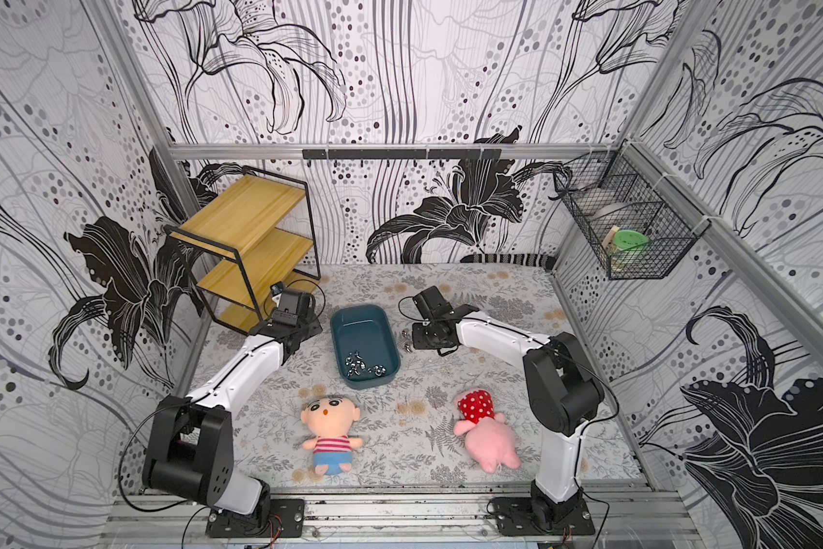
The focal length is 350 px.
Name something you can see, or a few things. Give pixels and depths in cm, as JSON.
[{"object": "silver wing nut", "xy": [404, 332], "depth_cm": 104.5}, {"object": "teal plastic storage box", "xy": [366, 333], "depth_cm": 104.7}, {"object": "pile of silver wing nuts", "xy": [355, 366], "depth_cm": 97.9}]
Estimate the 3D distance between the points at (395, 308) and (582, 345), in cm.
57.2
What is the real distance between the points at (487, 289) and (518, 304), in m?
0.108
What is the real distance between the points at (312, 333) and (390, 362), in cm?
27.1
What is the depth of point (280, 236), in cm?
108.2
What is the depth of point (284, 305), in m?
0.692
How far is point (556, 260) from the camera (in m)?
1.232
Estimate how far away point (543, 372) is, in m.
0.518
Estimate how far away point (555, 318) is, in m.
1.093
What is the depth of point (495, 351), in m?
0.620
